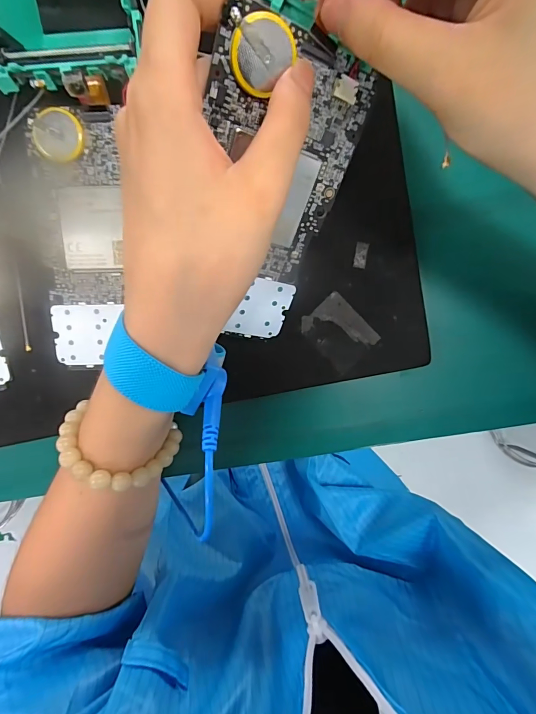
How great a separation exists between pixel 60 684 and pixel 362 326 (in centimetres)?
23.1

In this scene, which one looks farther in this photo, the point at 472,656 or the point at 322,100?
the point at 472,656

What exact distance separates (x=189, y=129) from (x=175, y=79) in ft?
0.045

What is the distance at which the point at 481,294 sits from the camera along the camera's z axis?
0.245 metres

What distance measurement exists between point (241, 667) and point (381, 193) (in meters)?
0.271

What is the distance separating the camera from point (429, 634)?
22.6cm

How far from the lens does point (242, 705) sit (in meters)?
0.190

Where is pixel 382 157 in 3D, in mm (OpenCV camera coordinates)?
(60, -105, 192)

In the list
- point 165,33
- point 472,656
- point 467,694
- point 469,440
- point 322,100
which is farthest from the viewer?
point 469,440

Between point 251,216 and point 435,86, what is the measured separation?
0.075 m

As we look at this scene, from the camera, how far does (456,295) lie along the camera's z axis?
25.3 centimetres

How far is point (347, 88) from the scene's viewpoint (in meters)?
0.147

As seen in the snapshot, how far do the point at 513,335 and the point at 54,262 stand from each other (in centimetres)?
28.0

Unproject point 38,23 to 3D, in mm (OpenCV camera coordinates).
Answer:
(-114, -167, 183)

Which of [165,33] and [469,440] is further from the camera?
[469,440]

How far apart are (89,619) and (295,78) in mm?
264

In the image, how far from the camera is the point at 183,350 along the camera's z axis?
0.129 metres

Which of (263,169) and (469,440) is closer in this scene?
(263,169)

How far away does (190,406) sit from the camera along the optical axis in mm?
153

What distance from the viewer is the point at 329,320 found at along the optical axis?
210 mm

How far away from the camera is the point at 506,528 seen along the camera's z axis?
0.965m

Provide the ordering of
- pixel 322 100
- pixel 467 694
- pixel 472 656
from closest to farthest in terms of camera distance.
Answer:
pixel 322 100
pixel 467 694
pixel 472 656

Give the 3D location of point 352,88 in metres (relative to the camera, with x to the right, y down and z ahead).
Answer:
(0.034, -0.108, 0.147)
